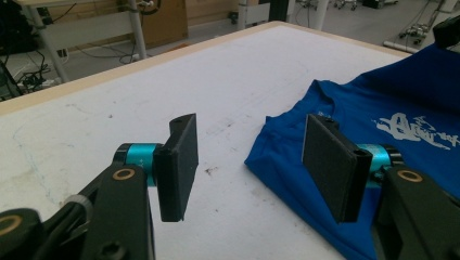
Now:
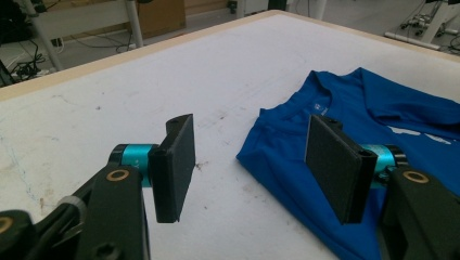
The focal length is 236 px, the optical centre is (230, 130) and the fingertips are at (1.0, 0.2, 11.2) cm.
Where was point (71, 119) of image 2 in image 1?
[85, 127]
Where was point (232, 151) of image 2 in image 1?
[240, 156]
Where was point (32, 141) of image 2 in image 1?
[48, 148]
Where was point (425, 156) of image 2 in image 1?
[426, 161]
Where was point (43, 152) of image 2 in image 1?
[60, 158]
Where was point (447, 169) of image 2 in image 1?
[447, 173]
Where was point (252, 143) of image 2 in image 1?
[259, 149]
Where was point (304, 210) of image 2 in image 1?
[311, 212]
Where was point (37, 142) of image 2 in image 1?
[54, 149]
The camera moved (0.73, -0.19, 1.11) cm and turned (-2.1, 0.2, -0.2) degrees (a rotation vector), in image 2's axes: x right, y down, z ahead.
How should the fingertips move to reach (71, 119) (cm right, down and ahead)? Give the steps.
In image 1: (85, 127)
Lens distortion: small
With the camera's turn undone = (85, 127) rotated by (2.1, -0.2, 0.2) degrees = (84, 118)
Disparity in x = 84 - 71 = 13 px
Pixels from centre = 84 - 230 = -146 px
Depth = (focal length * move right - pixels from centre * move ahead) / disparity = (236 * 0.73 - (-146) * 1.11) / 13 = (172.28 - (-162.06)) / 13 = 334.34 / 13 = 25.7 cm
Right of the camera ~ -17.5 cm
Down from the camera ~ -1.1 cm
From the fingertips = (right, down, depth) - fingertips = (-17.5, -1.1, 25.7) - (1.0, 0.2, 11.2) = (-18.5, -1.3, 14.5) cm
Between the fingers? no
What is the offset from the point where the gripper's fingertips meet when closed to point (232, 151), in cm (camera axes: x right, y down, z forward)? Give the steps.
In image 1: (240, 156)
Lens distortion: small
With the camera's turn undone = (240, 156) rotated by (2.1, -0.2, 0.2) degrees = (239, 147)
Disparity in x = 239 - 232 = 7 px, too small to triangulate
Depth ~ 23.8 cm
Right of the camera = (x - centre x) * depth / focal length = (232 - 230) * 23.8 / 236 = 0.2 cm
Down from the camera = (y - centre y) * depth / focal length = (151 - 130) * 23.8 / 236 = 2.1 cm
From the fingertips = (right, down, depth) - fingertips = (0.2, 2.1, 23.8) - (1.0, 0.2, 11.2) = (-0.8, 1.9, 12.6) cm
Between the fingers? no
